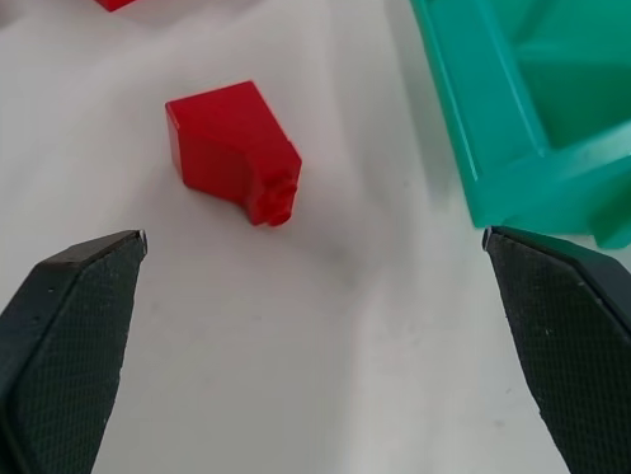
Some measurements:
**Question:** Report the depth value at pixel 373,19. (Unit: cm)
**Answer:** 23.4

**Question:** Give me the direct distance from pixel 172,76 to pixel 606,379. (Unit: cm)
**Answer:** 18.2

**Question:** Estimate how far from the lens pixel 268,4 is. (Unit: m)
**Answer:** 0.229

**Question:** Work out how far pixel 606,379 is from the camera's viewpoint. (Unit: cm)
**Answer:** 6.9

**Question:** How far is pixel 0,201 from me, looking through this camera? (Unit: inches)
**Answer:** 6.2

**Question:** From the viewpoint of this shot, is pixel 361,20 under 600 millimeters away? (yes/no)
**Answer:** Yes

